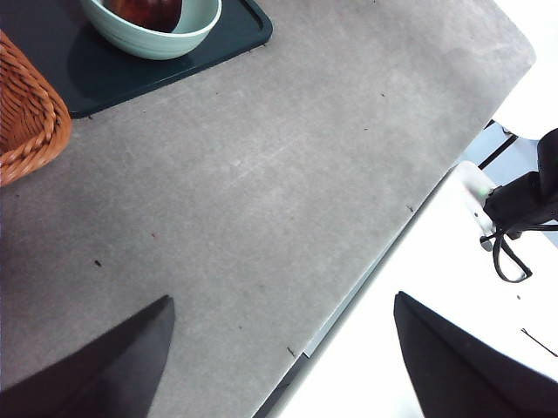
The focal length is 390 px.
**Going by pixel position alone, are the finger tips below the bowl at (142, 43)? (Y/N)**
Y.

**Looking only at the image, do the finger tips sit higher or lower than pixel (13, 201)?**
Lower.

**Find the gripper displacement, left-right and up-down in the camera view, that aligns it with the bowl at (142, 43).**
11.7 cm to the left; 8.5 cm up.

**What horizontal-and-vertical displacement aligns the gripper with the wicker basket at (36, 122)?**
15.7 cm to the left; 3.5 cm up.

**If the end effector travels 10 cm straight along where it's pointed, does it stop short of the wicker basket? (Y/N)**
Y.

